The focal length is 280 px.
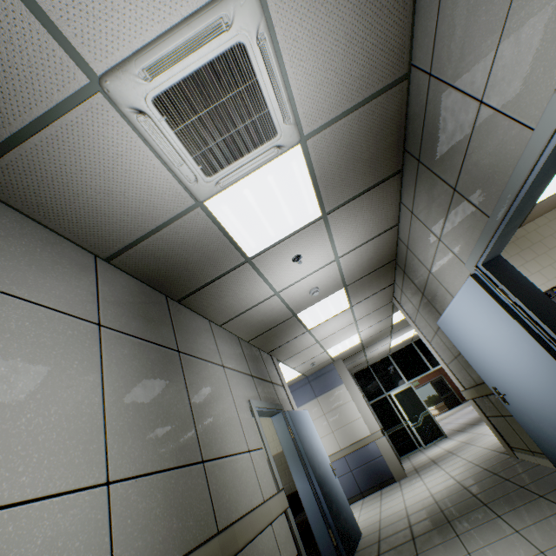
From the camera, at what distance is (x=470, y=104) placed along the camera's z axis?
74.2 inches

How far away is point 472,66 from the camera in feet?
5.68

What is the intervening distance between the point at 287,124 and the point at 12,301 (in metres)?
2.07

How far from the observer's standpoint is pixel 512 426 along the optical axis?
404 cm

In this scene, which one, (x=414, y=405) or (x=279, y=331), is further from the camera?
(x=414, y=405)

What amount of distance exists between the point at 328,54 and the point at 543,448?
4408mm

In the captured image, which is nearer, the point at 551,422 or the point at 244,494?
the point at 244,494

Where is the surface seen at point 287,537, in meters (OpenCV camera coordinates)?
(0.10, 2.63, 2.82)

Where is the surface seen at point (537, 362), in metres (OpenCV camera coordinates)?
(2.34, 0.76, 2.51)

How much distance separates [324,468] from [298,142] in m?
4.99

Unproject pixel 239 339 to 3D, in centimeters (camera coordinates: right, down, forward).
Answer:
(-65, 104, 470)

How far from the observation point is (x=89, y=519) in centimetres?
131

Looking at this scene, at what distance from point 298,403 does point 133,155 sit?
27.4ft

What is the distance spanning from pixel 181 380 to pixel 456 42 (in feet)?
10.7

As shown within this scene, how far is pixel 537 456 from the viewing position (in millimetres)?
3814

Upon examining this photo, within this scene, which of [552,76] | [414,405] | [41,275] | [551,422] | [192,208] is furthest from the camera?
[414,405]

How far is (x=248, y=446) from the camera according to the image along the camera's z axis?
305 centimetres

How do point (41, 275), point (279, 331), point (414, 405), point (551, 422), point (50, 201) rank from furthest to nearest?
point (414, 405) → point (279, 331) → point (551, 422) → point (50, 201) → point (41, 275)

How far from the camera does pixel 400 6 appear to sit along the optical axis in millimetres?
1827

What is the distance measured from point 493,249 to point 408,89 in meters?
1.58

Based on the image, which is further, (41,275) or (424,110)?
(424,110)

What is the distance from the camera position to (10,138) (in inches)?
61.9

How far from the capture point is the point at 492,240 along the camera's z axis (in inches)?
93.8
